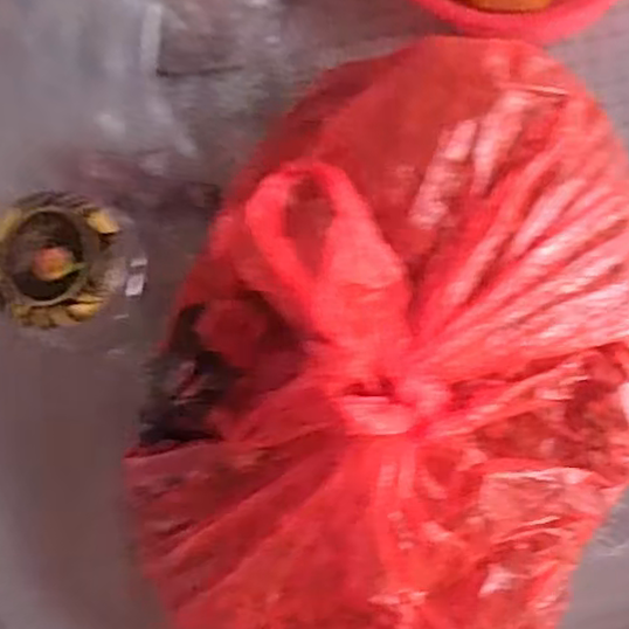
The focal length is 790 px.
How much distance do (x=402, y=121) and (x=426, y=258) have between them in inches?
3.22

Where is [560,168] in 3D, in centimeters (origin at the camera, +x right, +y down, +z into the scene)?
(13.8, -8.0, 44.2)

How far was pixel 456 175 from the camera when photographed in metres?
0.435

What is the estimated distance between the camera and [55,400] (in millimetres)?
566

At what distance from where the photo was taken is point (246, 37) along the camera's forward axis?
586 millimetres

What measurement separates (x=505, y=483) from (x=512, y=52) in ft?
0.785

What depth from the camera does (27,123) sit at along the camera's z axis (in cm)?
54.7

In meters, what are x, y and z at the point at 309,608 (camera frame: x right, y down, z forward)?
(-0.003, 0.163, 0.424)

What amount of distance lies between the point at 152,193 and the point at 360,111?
163 mm

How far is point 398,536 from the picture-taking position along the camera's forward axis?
1.260ft

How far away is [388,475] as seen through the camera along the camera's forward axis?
15.08 inches

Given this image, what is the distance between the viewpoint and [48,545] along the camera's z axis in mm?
551

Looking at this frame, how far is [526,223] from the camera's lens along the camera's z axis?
0.431 meters

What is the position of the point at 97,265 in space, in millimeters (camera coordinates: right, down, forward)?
(-107, -20, 454)

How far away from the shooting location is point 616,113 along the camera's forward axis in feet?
1.677
